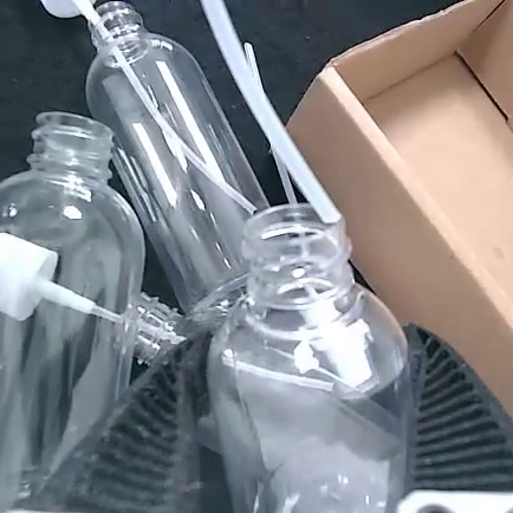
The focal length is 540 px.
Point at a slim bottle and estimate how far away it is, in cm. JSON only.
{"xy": [39, 369], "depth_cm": 13.3}
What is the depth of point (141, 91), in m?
0.178
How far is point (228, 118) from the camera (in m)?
0.227
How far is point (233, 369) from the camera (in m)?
0.122
